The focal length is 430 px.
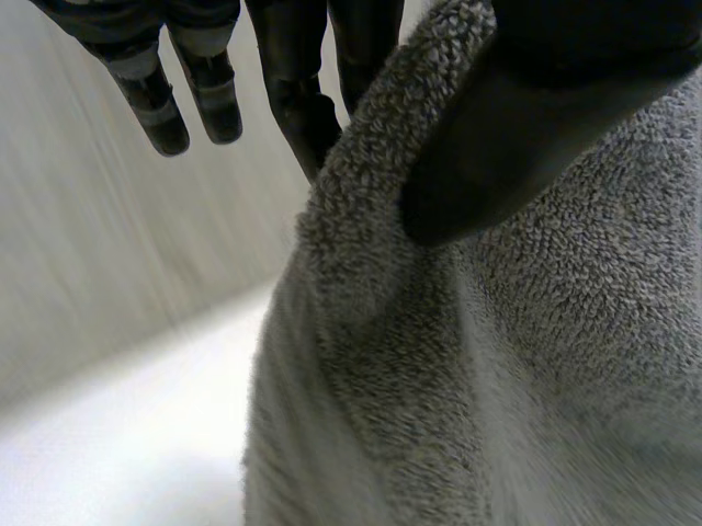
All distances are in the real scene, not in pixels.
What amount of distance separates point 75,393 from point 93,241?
0.644ft

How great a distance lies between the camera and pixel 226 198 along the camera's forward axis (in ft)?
2.158

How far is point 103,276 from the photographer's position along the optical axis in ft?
1.832

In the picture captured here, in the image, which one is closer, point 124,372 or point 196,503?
point 196,503

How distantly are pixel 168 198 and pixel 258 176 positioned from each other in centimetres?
14.6

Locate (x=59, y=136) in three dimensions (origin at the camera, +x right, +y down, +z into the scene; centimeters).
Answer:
(-35.3, -15.7, 51.5)

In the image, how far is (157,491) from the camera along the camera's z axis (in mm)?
377

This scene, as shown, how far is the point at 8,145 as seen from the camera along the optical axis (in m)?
0.484

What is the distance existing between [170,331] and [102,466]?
230 mm

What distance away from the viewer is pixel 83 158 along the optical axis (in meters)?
0.533

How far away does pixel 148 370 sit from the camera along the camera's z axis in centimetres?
56.8

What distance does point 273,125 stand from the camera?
69.8cm

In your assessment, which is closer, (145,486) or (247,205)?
(145,486)

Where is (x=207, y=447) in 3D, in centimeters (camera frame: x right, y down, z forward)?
(-14.1, 17.7, 41.7)

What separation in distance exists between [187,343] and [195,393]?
0.435 ft

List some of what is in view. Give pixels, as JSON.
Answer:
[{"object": "towel", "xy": [494, 362]}]

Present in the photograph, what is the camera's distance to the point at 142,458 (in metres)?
0.417
